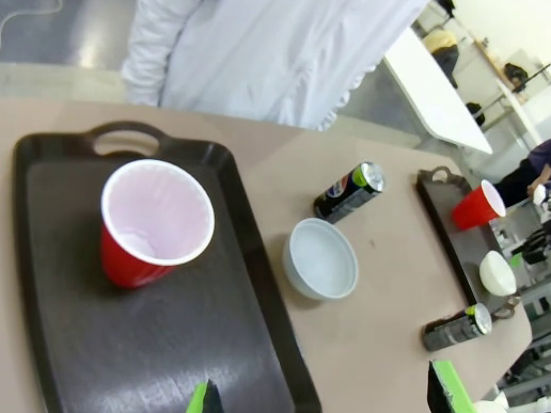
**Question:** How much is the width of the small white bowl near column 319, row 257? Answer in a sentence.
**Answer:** I'd say 4.3 inches.

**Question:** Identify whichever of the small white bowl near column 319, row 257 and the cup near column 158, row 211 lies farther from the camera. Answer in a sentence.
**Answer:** The small white bowl is more distant.

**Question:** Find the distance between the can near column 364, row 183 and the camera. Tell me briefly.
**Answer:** Looks like 20.8 inches.

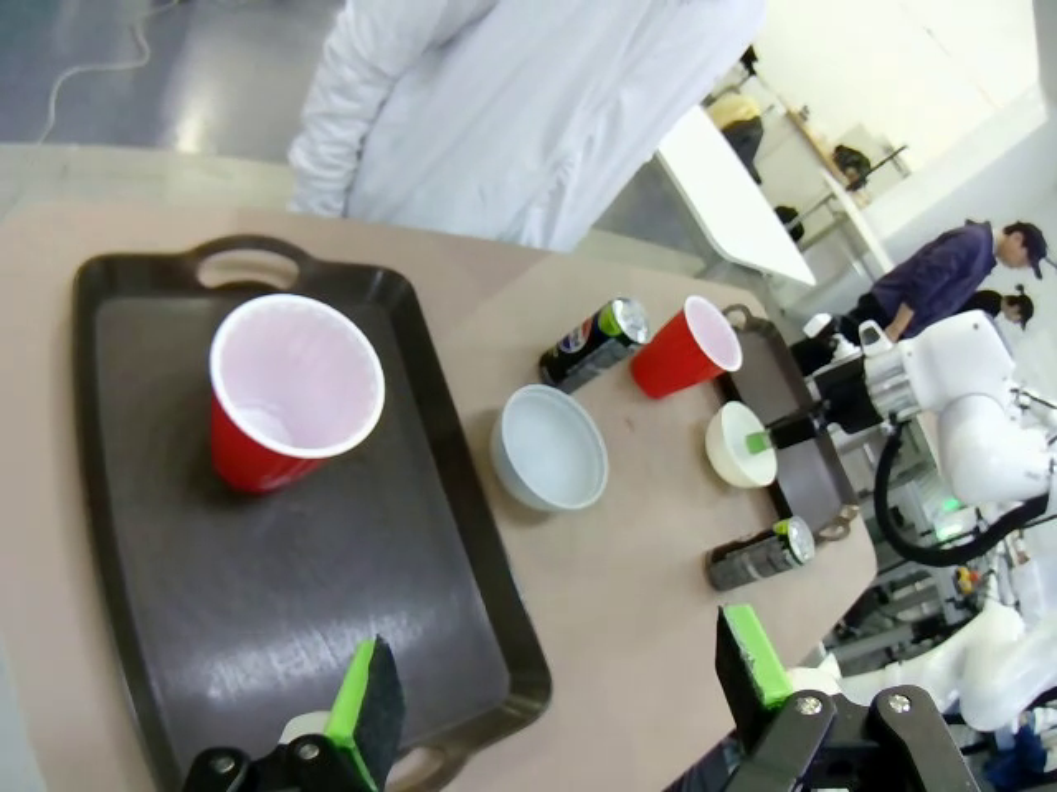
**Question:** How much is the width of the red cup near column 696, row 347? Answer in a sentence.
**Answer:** I'd say 3.2 inches.

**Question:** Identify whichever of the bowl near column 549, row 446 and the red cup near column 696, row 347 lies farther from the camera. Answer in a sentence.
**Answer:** The red cup is more distant.

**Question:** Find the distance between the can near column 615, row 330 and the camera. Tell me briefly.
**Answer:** Looks like 20.8 inches.

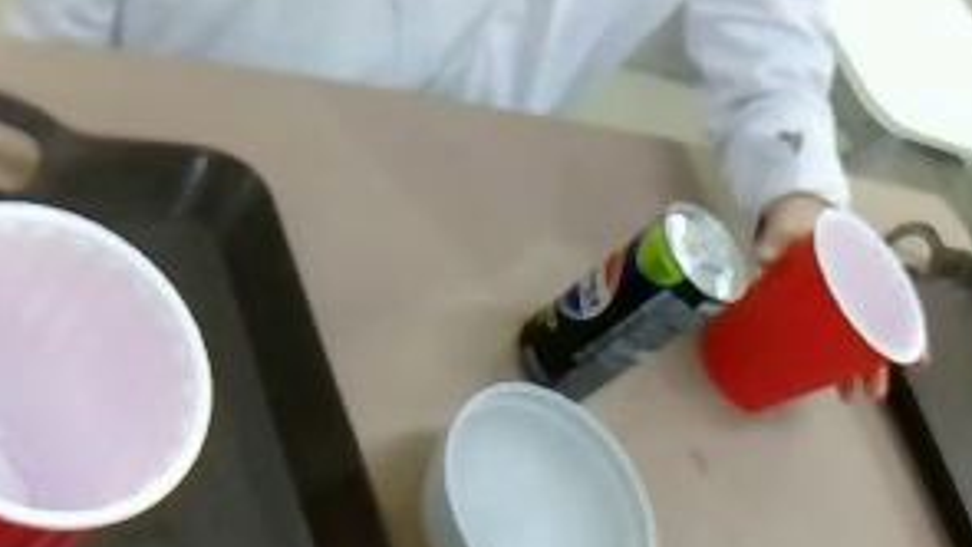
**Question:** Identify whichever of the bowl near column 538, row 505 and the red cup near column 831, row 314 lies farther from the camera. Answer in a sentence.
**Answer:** The red cup is more distant.

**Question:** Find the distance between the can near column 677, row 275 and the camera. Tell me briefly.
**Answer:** Looks like 20.7 inches.

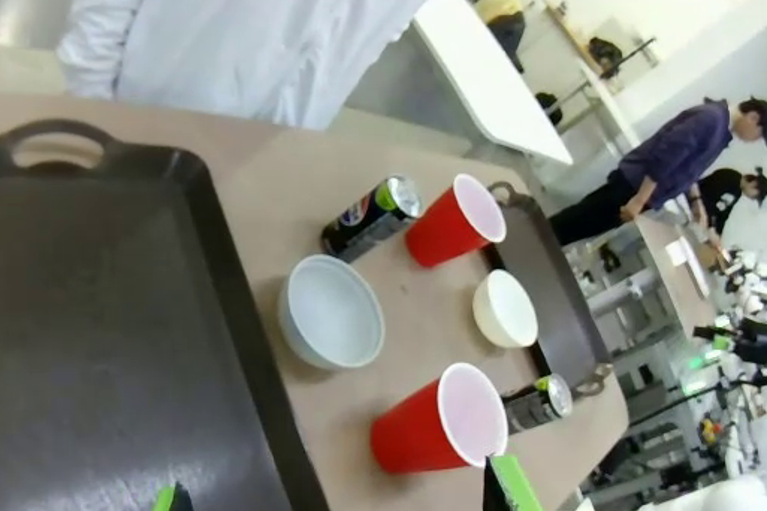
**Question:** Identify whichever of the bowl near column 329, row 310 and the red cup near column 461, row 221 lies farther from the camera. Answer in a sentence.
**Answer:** The red cup is more distant.

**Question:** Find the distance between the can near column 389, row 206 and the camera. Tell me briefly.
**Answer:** Looks like 20.8 inches.

